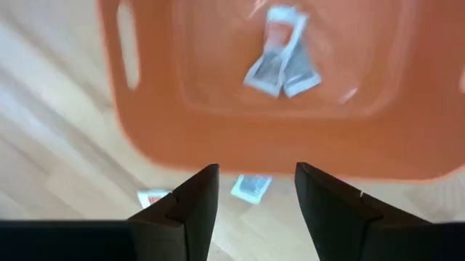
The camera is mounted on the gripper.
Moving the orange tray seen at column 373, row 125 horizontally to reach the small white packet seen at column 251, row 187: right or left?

left

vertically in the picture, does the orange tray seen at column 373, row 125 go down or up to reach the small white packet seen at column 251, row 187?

down

